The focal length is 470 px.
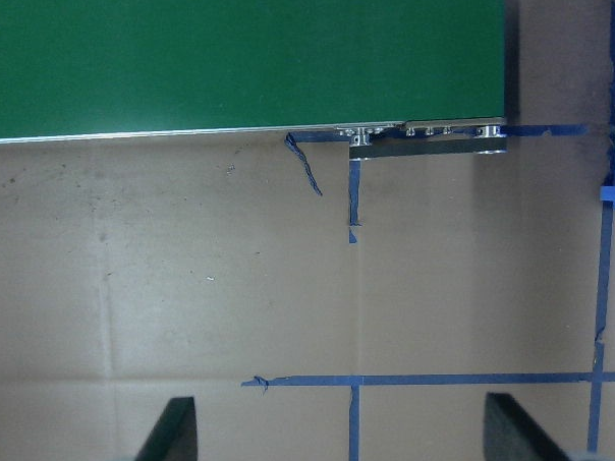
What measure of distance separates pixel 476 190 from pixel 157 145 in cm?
30.5

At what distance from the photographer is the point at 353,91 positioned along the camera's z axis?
14.62 inches

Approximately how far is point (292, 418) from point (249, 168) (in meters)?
0.254

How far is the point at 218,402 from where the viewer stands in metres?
0.475

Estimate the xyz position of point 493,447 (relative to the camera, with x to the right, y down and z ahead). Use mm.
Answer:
(54, 64, 138)

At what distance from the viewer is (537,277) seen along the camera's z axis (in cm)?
45.7

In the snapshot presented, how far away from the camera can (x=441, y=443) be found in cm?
47.6

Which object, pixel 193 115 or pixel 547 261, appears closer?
pixel 193 115

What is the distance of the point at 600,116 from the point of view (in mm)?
440

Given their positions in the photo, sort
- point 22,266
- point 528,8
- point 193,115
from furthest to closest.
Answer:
point 22,266 > point 528,8 > point 193,115

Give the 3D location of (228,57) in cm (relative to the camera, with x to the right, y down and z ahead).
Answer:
(-6.2, -13.6, 37.2)

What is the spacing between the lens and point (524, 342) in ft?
1.523

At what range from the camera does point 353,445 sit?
478mm

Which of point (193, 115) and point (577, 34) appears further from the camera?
point (577, 34)

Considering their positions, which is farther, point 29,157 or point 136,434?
point 136,434

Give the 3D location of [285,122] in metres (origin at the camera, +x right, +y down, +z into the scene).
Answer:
(-0.017, -0.085, 0.373)

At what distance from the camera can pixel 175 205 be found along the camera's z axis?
45.5cm

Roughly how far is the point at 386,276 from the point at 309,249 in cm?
7.9

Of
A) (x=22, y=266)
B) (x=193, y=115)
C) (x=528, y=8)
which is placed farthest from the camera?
(x=22, y=266)

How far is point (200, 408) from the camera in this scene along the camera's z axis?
0.476 m

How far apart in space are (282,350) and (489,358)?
204 millimetres

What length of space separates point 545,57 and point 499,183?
12.0cm

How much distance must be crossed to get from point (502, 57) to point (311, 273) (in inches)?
9.71
